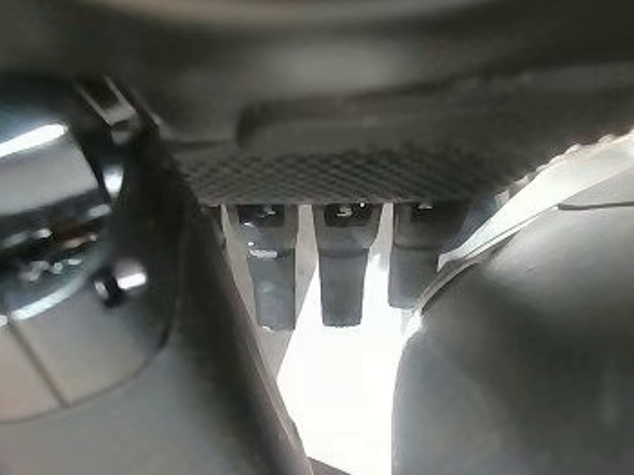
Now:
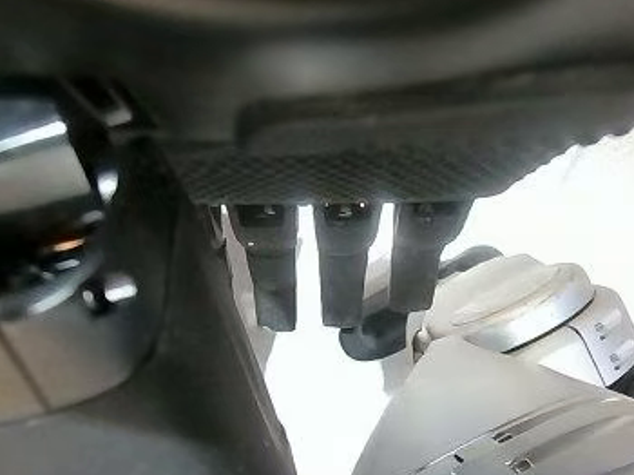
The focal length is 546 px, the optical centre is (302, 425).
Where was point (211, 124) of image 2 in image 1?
on the gripper
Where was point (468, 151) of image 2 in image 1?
on the gripper
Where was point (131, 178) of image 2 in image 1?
on the gripper
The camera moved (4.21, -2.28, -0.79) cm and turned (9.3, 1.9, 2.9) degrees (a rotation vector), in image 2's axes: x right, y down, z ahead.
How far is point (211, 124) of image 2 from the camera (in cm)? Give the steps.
In image 1: it moves with the camera, so can't triangulate
Depth: about 5.6 cm
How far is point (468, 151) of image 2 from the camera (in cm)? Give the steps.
In image 1: it moves with the camera, so can't triangulate
Depth: about 6.3 cm
